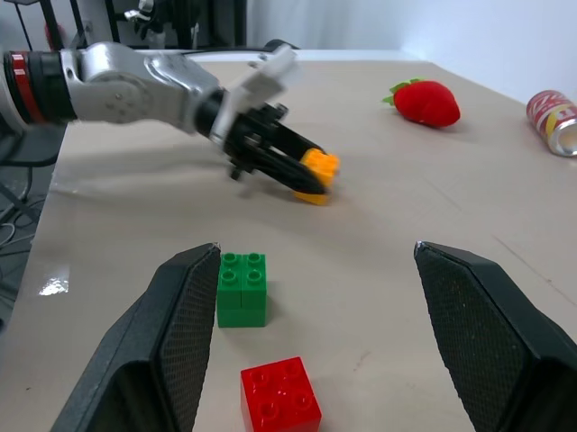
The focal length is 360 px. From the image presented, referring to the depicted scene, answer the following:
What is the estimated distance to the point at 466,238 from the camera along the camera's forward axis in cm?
31.9

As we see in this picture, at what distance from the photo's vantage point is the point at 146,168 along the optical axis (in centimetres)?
36.9

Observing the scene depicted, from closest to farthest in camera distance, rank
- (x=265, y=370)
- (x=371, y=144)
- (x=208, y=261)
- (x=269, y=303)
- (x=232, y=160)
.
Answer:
(x=208, y=261), (x=265, y=370), (x=269, y=303), (x=232, y=160), (x=371, y=144)

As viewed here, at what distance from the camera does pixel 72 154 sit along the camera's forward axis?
0.384 m

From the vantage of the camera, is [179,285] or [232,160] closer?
[179,285]

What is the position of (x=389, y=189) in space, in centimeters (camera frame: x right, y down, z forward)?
(11.0, -2.9, 37.9)

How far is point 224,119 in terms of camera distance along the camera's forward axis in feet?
1.026

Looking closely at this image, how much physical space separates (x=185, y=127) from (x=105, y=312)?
0.626 feet

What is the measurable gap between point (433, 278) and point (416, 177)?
1.103 feet

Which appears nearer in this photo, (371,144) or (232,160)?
(232,160)

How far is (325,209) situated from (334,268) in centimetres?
7.9

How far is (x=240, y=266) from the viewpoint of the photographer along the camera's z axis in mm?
223

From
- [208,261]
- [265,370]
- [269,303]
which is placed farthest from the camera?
[269,303]

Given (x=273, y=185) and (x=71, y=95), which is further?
(x=273, y=185)

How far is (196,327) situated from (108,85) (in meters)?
0.288

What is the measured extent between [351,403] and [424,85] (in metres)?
0.488

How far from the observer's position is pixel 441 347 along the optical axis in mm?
89

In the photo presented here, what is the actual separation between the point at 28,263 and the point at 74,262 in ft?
0.108

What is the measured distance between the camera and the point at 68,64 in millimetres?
294

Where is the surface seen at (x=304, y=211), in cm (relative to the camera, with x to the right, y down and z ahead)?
(1.7, -0.5, 33.2)

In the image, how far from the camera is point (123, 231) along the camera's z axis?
29.3cm

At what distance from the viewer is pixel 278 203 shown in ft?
1.113

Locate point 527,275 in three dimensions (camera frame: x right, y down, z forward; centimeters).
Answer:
(19.4, 4.7, 28.5)
